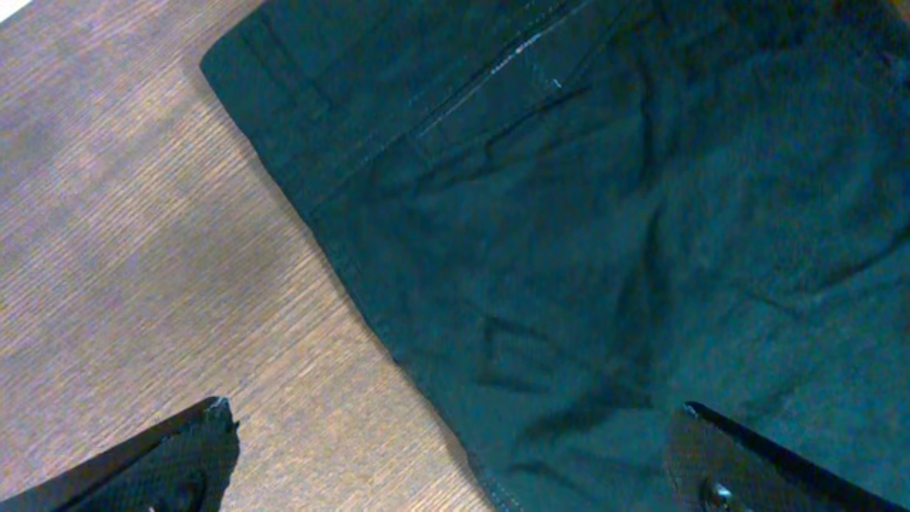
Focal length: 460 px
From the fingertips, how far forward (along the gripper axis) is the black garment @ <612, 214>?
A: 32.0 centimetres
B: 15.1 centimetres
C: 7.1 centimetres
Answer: B
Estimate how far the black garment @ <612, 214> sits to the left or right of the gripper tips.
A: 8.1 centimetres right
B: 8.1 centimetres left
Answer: A
